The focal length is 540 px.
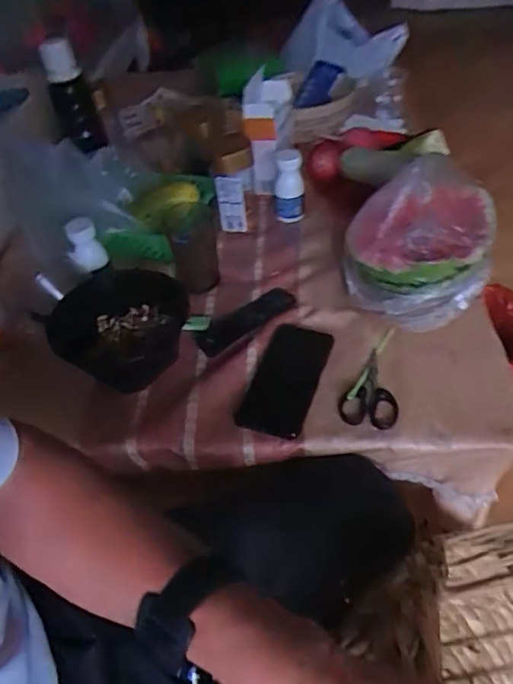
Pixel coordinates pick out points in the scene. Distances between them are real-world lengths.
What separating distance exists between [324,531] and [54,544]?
296mm

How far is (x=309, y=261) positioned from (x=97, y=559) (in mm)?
557

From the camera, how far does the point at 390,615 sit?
16.66 inches

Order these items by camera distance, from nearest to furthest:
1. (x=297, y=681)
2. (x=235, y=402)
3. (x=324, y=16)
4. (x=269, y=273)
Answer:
(x=297, y=681) → (x=235, y=402) → (x=269, y=273) → (x=324, y=16)

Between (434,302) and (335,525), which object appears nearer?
(335,525)

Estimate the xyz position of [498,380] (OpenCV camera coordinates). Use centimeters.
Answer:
(27.5, 4.4, 60.9)

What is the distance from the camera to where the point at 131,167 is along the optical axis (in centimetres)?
88.2

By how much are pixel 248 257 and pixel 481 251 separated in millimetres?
345

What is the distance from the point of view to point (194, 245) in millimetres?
738

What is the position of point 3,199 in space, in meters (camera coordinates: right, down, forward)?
(-0.419, -0.236, 0.886)

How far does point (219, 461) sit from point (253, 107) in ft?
1.858

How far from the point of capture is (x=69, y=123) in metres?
0.905

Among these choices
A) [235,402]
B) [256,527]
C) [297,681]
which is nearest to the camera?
[297,681]

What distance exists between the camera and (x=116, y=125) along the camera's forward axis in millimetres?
1209

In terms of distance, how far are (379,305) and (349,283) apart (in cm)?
4.7

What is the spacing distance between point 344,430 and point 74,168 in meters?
0.540

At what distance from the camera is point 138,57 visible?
71.04 inches

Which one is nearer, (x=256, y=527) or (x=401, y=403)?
(x=256, y=527)

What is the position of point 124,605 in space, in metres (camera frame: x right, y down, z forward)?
(-0.087, 0.173, 0.352)

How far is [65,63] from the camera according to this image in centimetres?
85.8

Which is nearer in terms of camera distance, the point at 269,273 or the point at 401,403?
the point at 401,403

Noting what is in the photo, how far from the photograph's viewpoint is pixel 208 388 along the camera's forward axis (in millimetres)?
643

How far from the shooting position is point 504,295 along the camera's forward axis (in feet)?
3.265
